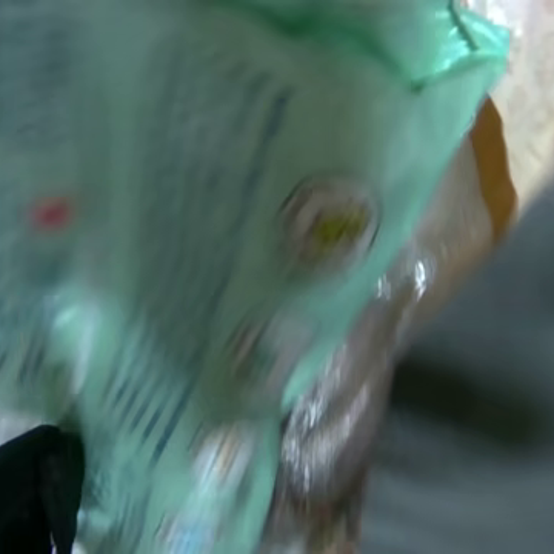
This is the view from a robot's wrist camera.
Is the pale green plastic wipes packet less than 140 mm from the gripper's fingertips? Yes.
